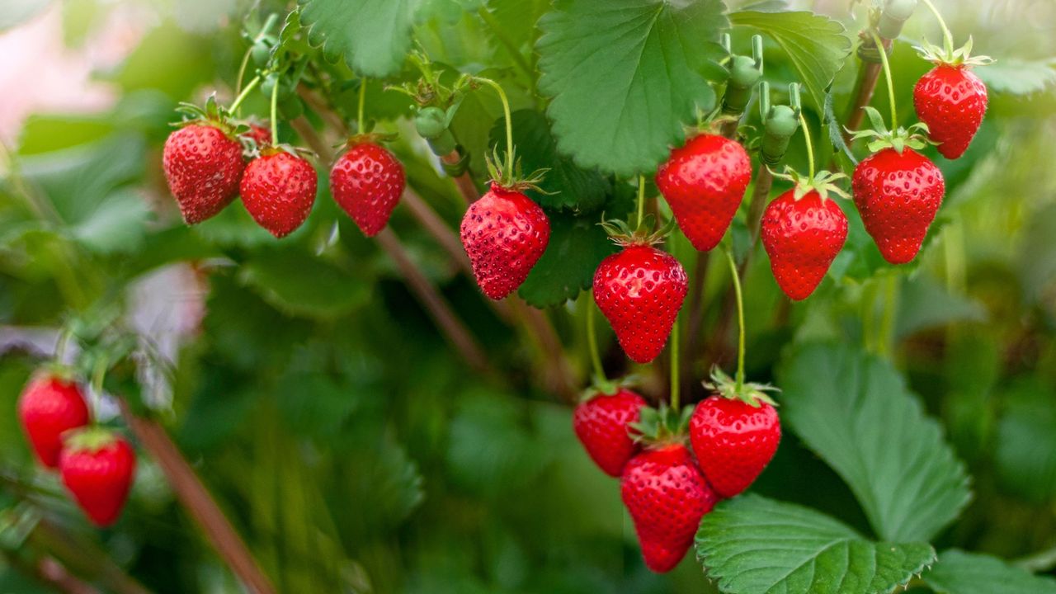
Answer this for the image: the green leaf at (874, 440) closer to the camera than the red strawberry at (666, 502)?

no

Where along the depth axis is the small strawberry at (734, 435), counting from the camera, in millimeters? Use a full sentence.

The camera is separated from the small strawberry at (734, 435) by 334 millimeters.

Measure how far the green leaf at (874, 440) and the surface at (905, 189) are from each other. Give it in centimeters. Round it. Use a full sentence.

The 3D distance between the green leaf at (874, 440) and the surface at (905, 189) comes to 13 centimeters.

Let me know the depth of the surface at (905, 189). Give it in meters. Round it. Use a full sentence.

Seen from the camera, the surface at (905, 189) lies at a depth of 0.31 meters.

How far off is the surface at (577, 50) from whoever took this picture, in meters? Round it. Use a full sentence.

The estimated depth of the surface at (577, 50) from the camera is 0.31 meters.

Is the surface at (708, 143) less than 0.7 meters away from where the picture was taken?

yes

